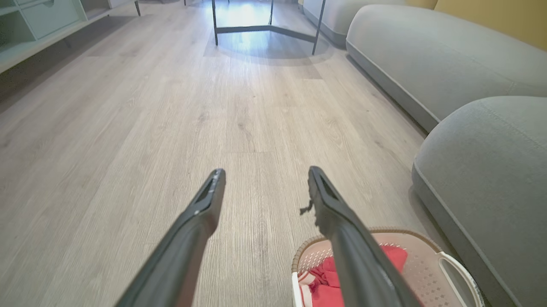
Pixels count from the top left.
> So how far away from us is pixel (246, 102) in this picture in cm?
101
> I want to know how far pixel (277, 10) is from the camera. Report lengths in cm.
255
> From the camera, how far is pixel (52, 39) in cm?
104
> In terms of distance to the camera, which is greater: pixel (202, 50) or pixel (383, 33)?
pixel (202, 50)
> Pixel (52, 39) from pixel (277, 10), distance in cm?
224
